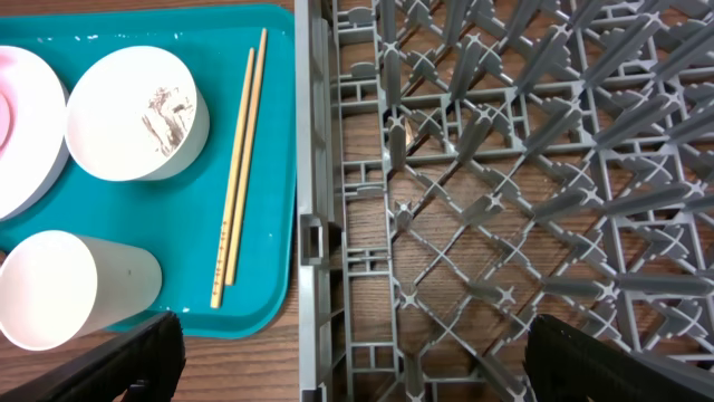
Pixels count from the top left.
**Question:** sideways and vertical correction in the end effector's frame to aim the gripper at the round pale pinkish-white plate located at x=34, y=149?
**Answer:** Shift 32.2 cm to the left and 3.2 cm down.

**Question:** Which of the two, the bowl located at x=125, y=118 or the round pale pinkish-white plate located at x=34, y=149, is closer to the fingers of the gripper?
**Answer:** The bowl is nearest.

